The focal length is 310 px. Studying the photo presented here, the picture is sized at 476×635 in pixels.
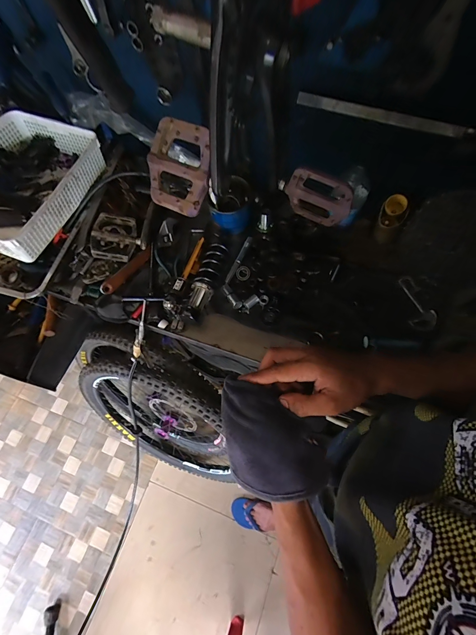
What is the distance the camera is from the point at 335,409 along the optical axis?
343 millimetres

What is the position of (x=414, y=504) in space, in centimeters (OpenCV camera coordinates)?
(14.9, 15.7, 25.8)

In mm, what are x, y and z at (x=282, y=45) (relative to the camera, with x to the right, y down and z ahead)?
(42, -255, 287)

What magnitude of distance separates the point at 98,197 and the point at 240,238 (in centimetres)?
34.0

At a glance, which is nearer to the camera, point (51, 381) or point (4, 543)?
point (51, 381)

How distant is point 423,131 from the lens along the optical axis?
0.518 meters

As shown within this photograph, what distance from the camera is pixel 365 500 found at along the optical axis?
1.063 feet

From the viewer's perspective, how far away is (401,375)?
1.223 feet

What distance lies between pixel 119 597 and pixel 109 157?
154.0 cm

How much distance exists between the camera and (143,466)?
136.0 cm

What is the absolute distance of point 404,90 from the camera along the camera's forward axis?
0.479 m

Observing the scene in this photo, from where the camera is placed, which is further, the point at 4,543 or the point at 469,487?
the point at 4,543

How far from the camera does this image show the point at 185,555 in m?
1.247

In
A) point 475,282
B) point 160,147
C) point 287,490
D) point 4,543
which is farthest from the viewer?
point 4,543

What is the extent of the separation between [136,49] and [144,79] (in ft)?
0.163

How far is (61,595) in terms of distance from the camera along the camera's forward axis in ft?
3.963

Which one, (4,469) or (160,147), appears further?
(4,469)

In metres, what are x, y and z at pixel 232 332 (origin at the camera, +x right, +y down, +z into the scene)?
(-0.012, 0.032, 0.666)

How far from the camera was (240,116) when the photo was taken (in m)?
0.328

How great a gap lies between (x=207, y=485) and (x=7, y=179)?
4.132 ft

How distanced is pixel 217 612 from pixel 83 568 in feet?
1.854

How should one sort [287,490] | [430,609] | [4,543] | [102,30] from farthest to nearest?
[4,543] > [102,30] > [287,490] > [430,609]

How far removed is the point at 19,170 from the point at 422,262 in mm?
931
